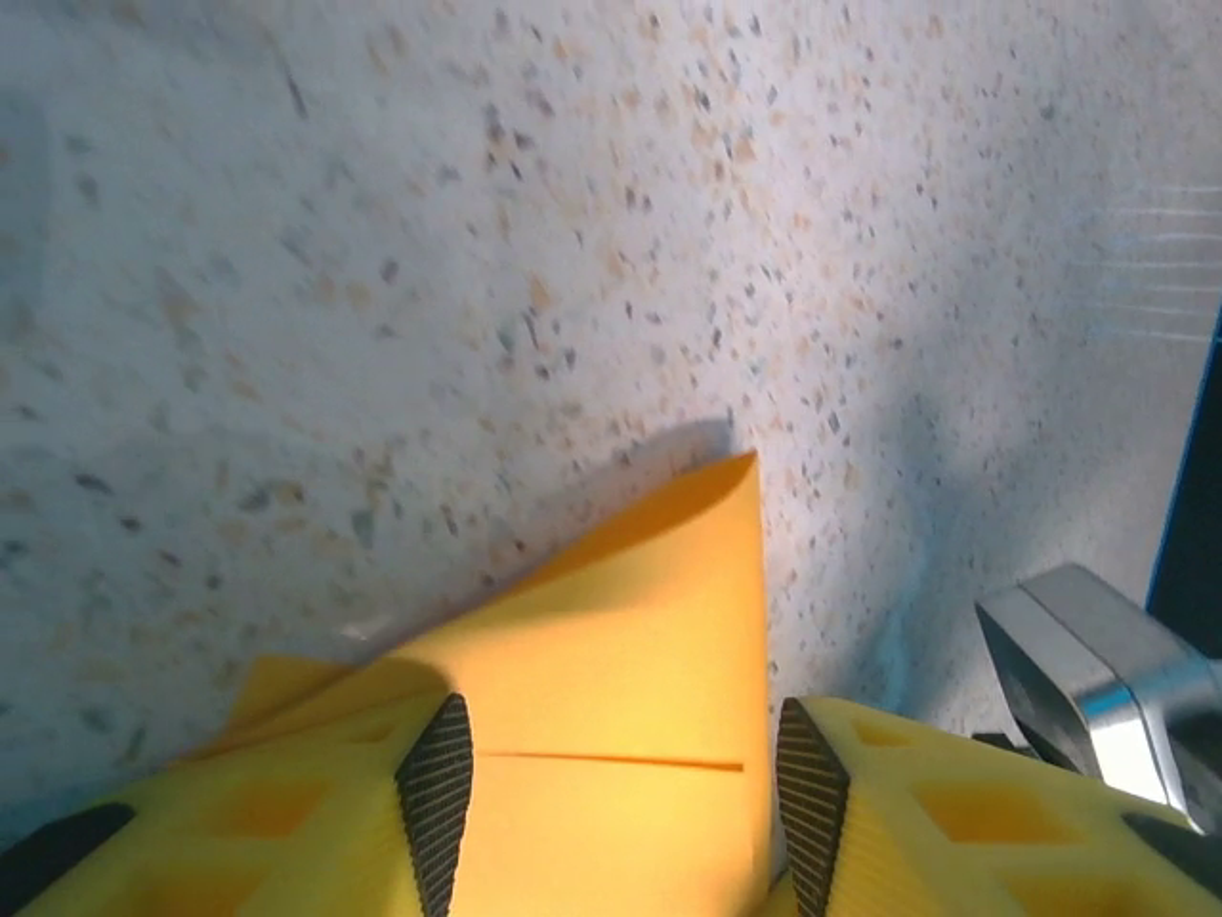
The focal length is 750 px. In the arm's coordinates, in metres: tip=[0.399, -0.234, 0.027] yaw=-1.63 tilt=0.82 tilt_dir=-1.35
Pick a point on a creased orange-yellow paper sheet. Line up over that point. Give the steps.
Creased orange-yellow paper sheet: pixel (613, 677)
Going straight down, the gripper lands at: (543, 684)
Error right in the image ≈ 0.013 m
Error up in the image ≈ -0.004 m
Image right, in the arm's axes = (cos(yaw), sin(yaw)) = (cos(-1.63), sin(-1.63)) = (-0.059, -0.998)
Image up, in the arm's axes = (-sin(yaw), cos(yaw)) = (0.998, -0.059)
Move = error right × image right + error up × image up = 0.013 × (-0.059, -0.998) + (-0.004) × (0.998, -0.059) = (-0.005, -0.013) m
New position = tip + move = (0.399, -0.234) + (-0.005, -0.013) = (0.394, -0.247) m
Length of the move = √((-0.005)² + (-0.013)²) = 0.014 m
Lined up to begin with (within 0.02 m)? 0.014 < 0.02, so yes
